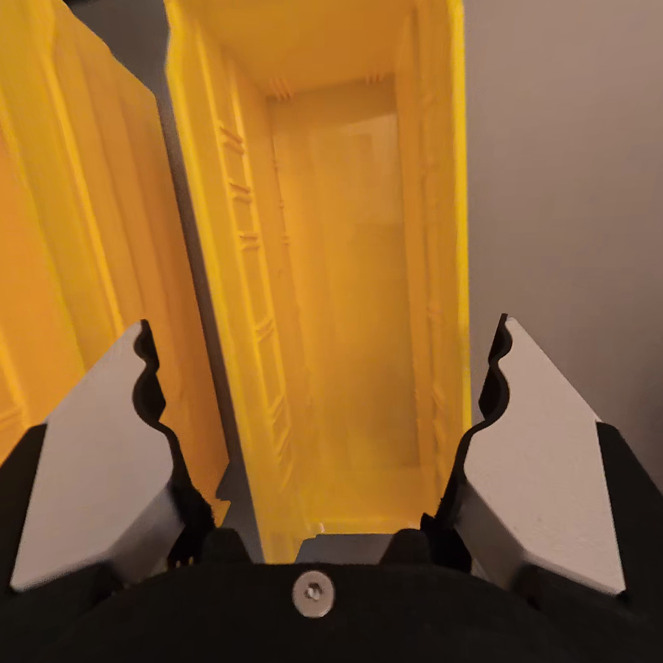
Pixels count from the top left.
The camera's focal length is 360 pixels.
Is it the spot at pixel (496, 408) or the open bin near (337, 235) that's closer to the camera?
the spot at pixel (496, 408)

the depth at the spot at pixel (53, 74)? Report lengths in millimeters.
138 mm

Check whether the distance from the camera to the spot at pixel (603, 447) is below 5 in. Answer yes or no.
yes

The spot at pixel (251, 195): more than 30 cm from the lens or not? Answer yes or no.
no

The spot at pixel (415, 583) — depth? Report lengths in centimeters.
5.1 cm

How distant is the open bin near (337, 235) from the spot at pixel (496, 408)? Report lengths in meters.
0.175 m

